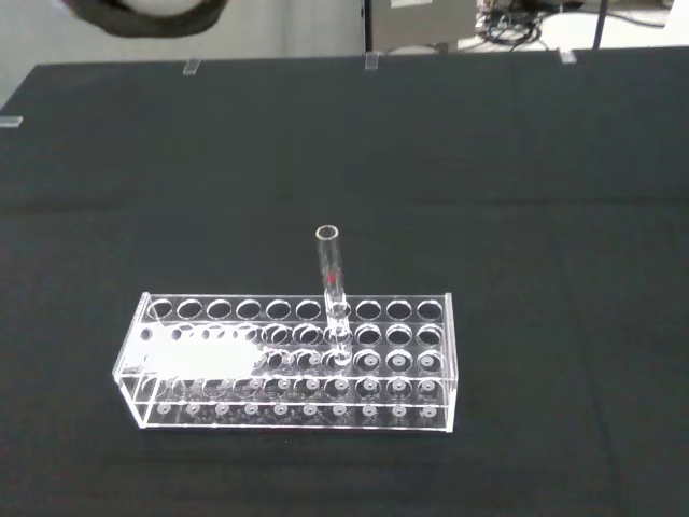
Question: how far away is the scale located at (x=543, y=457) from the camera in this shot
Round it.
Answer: No scale visible.

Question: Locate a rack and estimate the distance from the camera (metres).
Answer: (x=291, y=361), 0.52 m

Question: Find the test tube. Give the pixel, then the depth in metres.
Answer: (x=334, y=289), 0.51 m

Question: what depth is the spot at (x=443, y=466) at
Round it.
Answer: ~0.49 m.

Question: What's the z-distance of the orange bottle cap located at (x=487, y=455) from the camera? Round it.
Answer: Not visible.

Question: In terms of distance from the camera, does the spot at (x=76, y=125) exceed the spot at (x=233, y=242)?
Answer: Yes.

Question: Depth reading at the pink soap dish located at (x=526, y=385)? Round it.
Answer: Pink soap dish not found.

